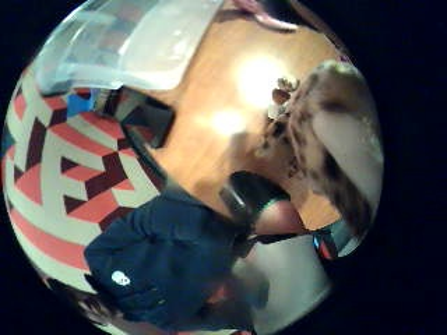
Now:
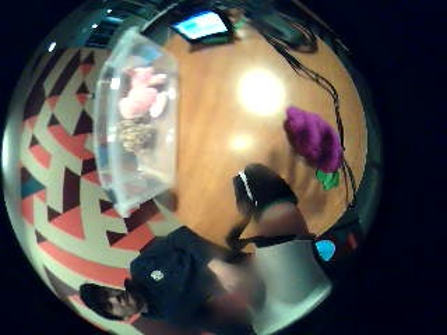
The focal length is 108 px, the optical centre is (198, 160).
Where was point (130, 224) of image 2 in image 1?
[91, 189]
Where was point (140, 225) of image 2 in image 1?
[102, 192]
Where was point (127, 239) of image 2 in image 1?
[86, 208]
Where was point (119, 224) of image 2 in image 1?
[79, 188]
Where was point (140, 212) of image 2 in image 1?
[104, 177]
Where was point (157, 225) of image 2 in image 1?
[122, 193]
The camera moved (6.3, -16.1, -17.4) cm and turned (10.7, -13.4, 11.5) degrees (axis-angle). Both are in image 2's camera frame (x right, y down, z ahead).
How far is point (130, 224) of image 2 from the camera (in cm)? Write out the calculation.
Same point in image 1: (91, 189)
Lens distortion: too large to triangulate
Estimated depth: about 113.2 cm
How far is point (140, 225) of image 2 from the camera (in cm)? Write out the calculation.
Same point in image 1: (102, 192)
Lens distortion: too large to triangulate
Estimated depth: about 117.1 cm
